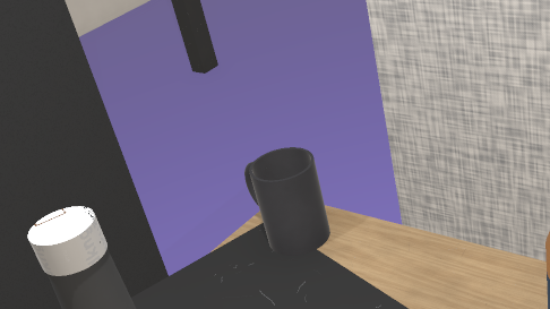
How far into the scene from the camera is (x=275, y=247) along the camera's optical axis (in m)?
0.814

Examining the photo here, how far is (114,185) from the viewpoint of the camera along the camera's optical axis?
1.135 metres

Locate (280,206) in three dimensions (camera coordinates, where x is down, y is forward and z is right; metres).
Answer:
(0.053, 0.777, 0.005)

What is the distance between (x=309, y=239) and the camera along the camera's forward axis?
0.798 metres

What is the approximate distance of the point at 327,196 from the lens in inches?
99.74

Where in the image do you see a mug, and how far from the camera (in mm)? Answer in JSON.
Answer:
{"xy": [289, 200], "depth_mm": 773}

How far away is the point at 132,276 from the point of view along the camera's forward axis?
46.76 inches

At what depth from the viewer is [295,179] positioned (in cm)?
76.4

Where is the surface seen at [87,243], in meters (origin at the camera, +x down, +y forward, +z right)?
(0.040, 0.347, -0.082)

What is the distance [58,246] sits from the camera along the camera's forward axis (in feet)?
1.119

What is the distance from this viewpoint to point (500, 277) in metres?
0.702
